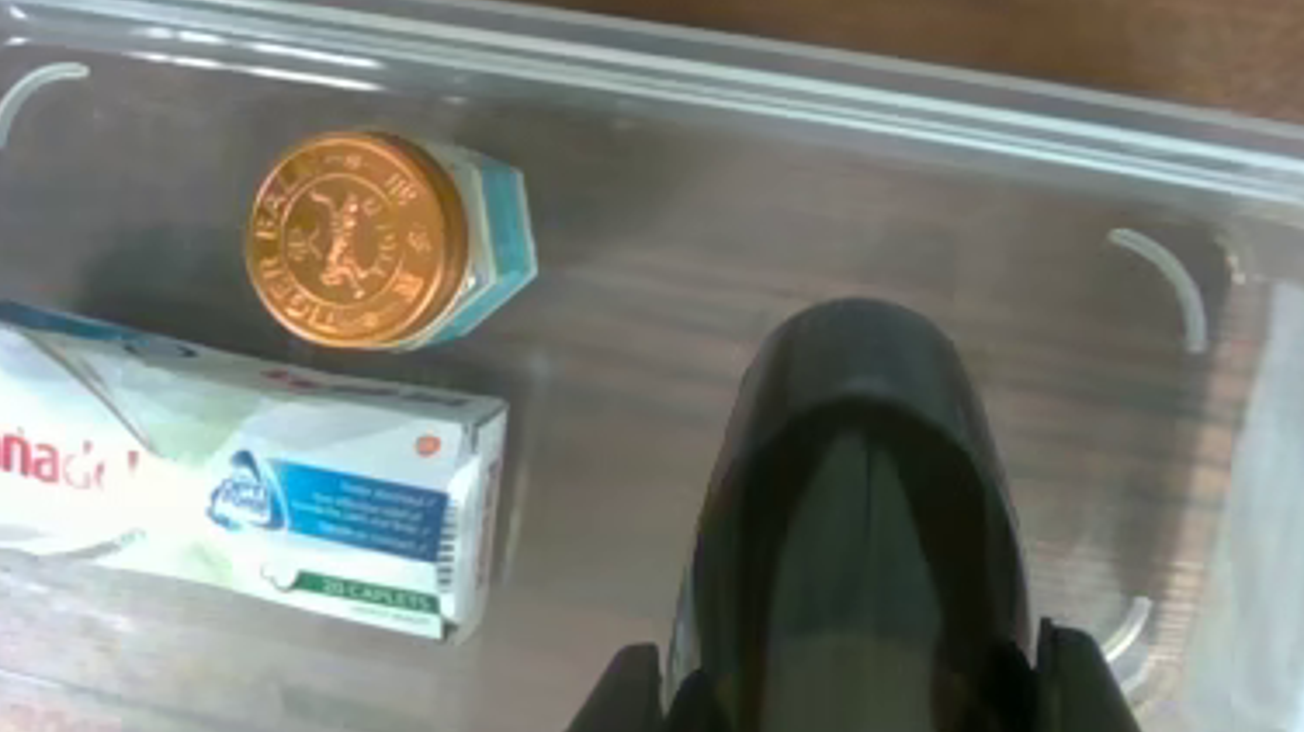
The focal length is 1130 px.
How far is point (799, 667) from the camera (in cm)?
8.2
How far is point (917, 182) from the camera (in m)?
0.243
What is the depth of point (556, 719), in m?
0.266
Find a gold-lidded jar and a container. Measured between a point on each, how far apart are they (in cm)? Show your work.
Gold-lidded jar: at (358, 216), depth ~ 20.0 cm
Container: at (1253, 303), depth ~ 23.8 cm
Difference in the image plane ~ 17.6 cm
Depth difference = 23.8 - 20.0 = 3.8 cm
Distance = sqrt(difference in the image plane**2 + depth difference**2) = sqrt(17.6**2 + 3.8**2) = 18.0 cm
